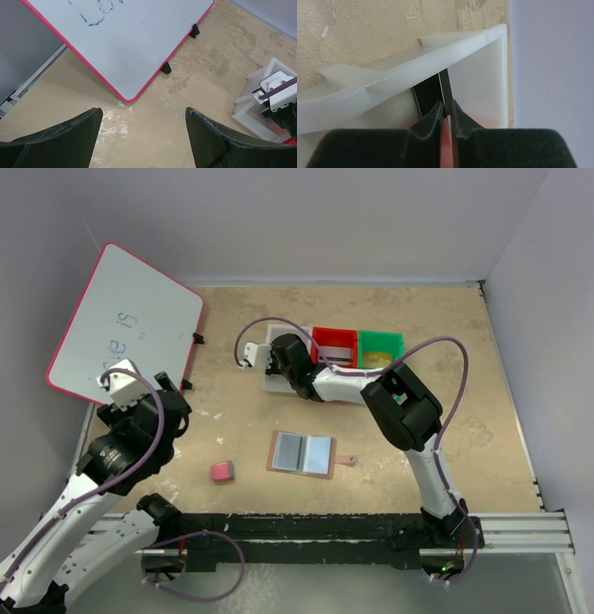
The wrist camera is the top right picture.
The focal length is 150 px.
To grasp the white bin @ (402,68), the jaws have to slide left.
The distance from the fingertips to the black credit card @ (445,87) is 1.5 centimetres.
